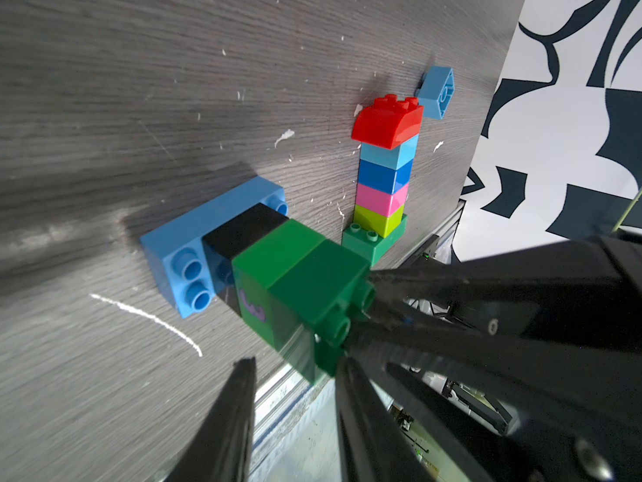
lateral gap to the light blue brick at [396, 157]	7.5 cm right
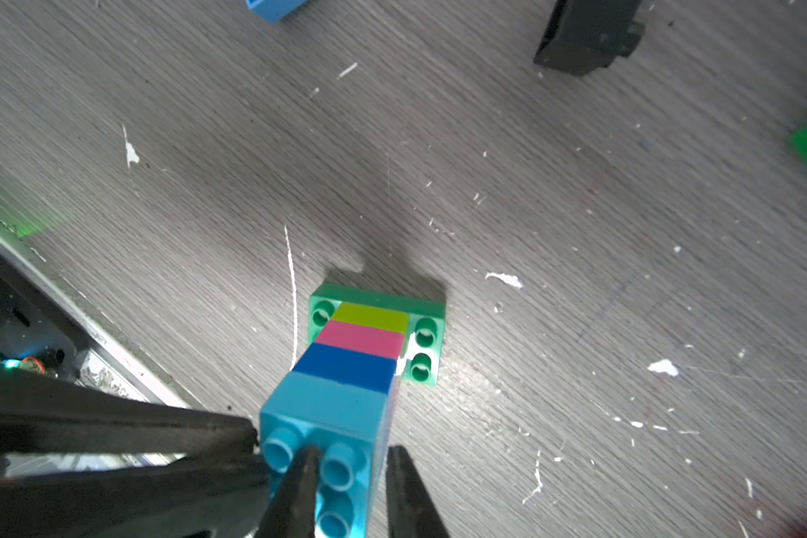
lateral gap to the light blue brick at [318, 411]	1.2 cm left
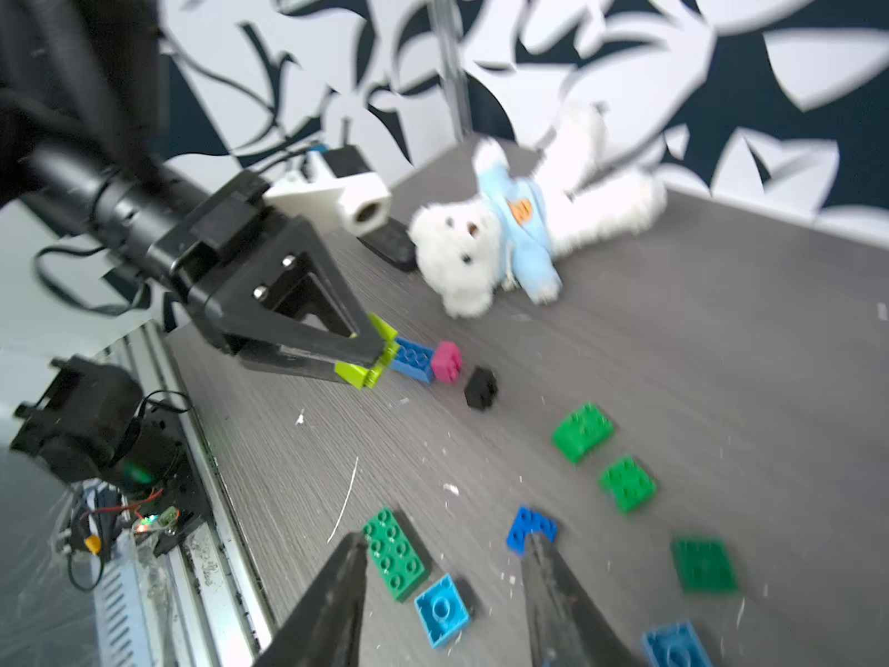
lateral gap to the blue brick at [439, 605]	1.1 cm left
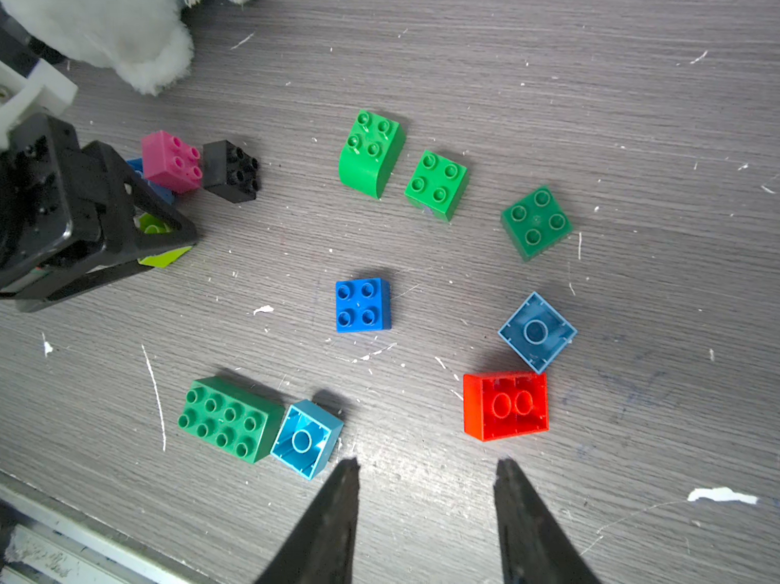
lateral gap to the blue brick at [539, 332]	5.9 cm right
